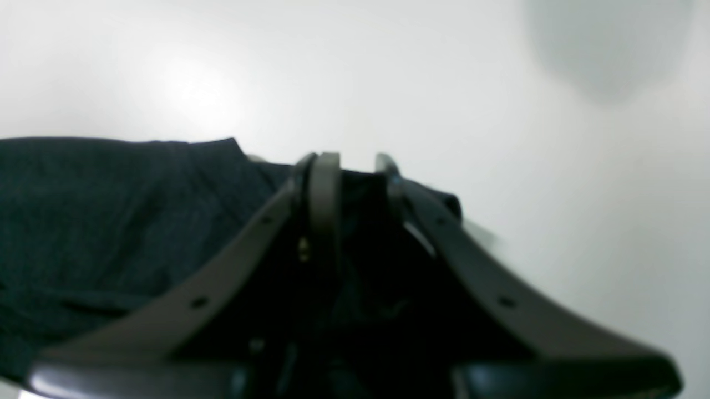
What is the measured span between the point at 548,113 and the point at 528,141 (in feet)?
0.055

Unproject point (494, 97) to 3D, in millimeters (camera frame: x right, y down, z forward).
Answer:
(69, -51, 150)

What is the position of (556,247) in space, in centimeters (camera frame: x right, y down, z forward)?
(9.2, 2.2, 13.8)

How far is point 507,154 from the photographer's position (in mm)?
146

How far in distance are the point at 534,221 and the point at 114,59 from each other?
24.6cm

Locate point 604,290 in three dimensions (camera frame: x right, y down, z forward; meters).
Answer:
(0.110, 0.040, 0.134)

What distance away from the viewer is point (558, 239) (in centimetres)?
13.8

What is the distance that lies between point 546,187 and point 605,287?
0.051 m

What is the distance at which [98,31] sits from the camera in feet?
0.596

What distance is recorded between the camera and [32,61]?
182 mm

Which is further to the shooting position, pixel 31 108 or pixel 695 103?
pixel 31 108

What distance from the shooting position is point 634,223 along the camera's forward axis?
13.5 centimetres

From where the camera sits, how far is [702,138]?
0.442 ft

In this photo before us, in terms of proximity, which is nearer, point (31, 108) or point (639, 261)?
point (639, 261)

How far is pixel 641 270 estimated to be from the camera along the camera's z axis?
13.2 cm

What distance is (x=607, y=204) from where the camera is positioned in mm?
137

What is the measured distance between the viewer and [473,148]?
0.148 m

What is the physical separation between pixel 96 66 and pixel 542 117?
0.250m

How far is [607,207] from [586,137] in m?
0.034

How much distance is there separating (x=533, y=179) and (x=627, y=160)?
0.136 ft
